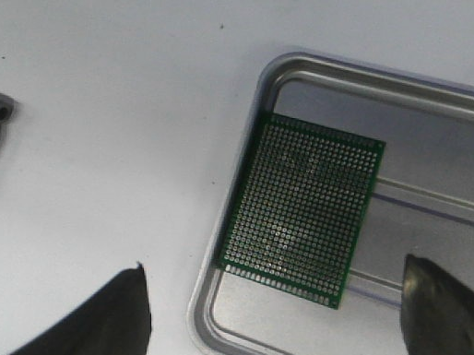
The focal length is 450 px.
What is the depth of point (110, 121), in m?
0.242
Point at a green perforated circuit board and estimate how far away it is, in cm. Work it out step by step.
Location: (303, 208)
Opposite edges: (274, 287), (322, 125)
Apparent span = sqrt((322 - 274)**2 + (287 - 125)**2) = 169 px
True span ~ 8.1 cm
Distance = focal length * true span / apparent span = 450 * 8.1 / 169 = 21.6 cm
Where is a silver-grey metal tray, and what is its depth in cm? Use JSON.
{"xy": [417, 92], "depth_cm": 21.4}
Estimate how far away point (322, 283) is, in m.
0.212
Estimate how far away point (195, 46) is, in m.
0.240
